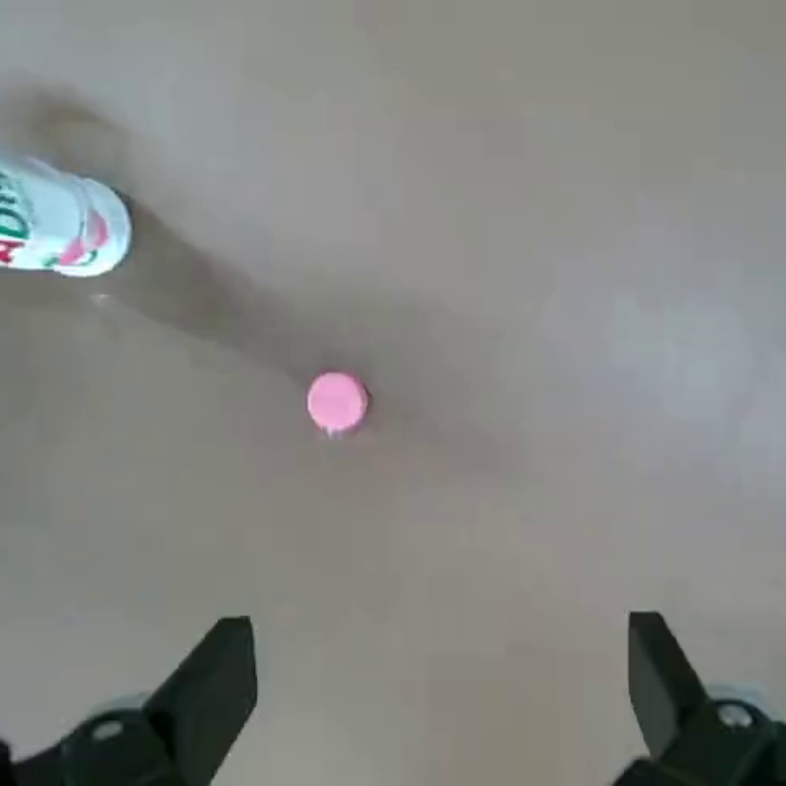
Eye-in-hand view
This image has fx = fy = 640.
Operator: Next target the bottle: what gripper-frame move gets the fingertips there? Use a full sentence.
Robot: In the tool frame, the bottle is offset from the fingertips by 24.4 cm to the left, 13.0 cm up and 20.7 cm forward.
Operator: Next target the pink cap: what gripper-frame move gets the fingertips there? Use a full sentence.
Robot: In the tool frame, the pink cap is offset from the fingertips by 8.9 cm to the left, 1.9 cm up and 28.0 cm forward.
